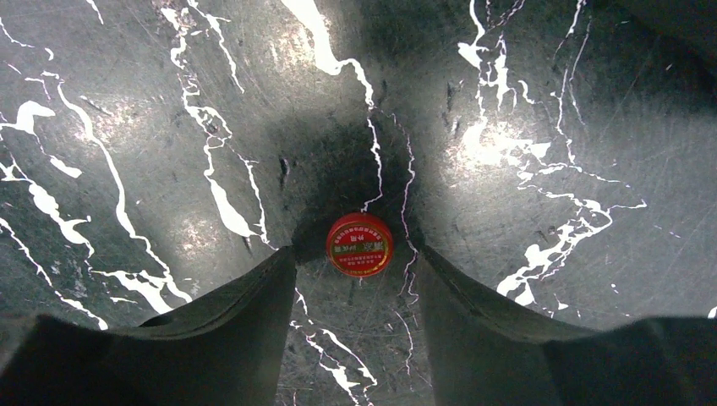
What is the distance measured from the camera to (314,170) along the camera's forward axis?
138mm

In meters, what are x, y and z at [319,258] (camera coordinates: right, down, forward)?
(-0.017, 0.022, 0.154)

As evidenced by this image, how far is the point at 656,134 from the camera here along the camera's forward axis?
0.13 metres

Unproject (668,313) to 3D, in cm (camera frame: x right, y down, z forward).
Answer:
(13.8, 4.7, 16.1)

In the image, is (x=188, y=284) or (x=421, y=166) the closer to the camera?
(x=421, y=166)

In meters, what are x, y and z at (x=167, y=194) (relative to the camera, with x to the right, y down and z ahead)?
(-0.075, -0.005, 0.143)

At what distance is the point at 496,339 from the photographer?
0.206 ft

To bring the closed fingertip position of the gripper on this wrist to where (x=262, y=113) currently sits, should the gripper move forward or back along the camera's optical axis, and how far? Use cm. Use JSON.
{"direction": "back", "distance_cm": 2.0}

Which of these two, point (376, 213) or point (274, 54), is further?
point (376, 213)

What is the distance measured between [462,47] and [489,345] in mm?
94

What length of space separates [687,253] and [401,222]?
0.12 metres

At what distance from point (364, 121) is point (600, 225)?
0.10 metres

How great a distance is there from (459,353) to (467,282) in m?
0.02

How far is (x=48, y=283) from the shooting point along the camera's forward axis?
0.16 m

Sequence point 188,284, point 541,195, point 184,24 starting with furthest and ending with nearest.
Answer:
1. point 188,284
2. point 541,195
3. point 184,24

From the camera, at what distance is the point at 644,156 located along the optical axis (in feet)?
0.43

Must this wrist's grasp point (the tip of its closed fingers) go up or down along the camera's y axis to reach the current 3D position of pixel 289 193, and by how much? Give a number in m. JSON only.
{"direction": "up", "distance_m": 0.024}

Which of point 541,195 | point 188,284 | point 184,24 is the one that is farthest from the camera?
point 188,284

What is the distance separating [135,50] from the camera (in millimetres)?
121

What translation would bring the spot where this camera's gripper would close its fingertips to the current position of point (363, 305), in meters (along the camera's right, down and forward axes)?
(0.004, 0.025, 0.014)

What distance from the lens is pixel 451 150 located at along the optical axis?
13.3cm

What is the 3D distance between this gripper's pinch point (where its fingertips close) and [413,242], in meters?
0.02

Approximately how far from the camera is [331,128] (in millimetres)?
131

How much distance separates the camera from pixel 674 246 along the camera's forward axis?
147 mm

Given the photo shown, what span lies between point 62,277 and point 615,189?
233 mm

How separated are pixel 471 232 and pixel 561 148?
45 millimetres
